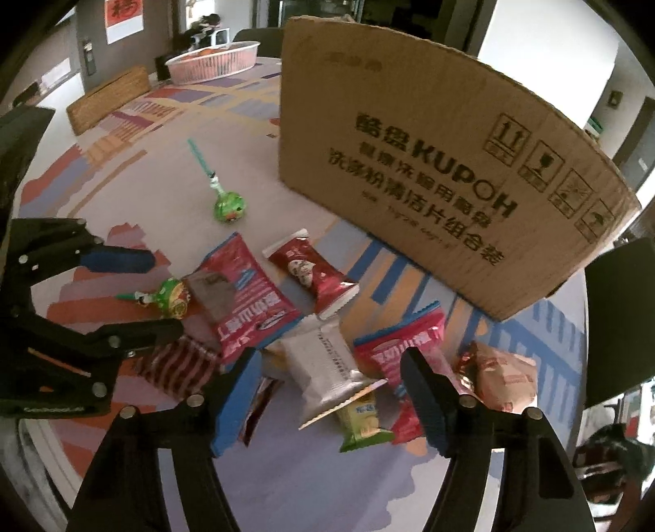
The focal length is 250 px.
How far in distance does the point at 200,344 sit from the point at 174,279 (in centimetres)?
4.5

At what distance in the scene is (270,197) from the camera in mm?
210

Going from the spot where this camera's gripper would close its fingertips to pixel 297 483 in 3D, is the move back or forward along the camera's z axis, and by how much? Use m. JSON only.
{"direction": "back", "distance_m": 0.020}

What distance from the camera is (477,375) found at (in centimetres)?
13.8

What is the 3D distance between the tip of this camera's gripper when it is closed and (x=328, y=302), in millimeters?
36

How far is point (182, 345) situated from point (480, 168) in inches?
7.74

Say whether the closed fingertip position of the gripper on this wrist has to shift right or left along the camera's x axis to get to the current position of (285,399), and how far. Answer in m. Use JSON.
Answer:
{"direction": "left", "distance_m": 0.028}

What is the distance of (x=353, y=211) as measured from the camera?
18.7 centimetres

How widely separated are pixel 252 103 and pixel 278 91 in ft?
0.235

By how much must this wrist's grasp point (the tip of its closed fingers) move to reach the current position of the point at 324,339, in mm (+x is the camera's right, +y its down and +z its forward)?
(-5, -6, 2)

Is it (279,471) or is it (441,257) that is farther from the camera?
(441,257)

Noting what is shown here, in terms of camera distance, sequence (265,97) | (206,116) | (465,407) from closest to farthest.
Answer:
1. (465,407)
2. (206,116)
3. (265,97)

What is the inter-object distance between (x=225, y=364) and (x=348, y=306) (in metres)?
0.087

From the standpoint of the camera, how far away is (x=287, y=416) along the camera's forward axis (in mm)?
130

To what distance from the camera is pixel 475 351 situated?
0.497 feet

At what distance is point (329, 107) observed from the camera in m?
0.128

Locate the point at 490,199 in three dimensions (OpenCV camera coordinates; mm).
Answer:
(85, -44, 111)

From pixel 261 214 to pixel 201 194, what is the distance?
7.0cm

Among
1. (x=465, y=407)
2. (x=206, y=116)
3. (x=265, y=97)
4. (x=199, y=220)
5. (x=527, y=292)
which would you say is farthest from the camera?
(x=265, y=97)

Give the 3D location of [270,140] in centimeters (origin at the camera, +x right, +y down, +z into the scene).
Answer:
(-7.2, -16.8, 25.9)

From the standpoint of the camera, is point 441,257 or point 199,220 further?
point 199,220

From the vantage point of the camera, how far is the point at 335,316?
0.158 metres

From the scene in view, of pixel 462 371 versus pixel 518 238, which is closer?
pixel 518 238

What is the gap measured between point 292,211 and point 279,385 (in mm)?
137

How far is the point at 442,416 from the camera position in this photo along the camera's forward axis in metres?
0.065

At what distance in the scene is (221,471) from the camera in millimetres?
106

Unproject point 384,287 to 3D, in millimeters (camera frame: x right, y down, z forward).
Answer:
(38, 4, 179)
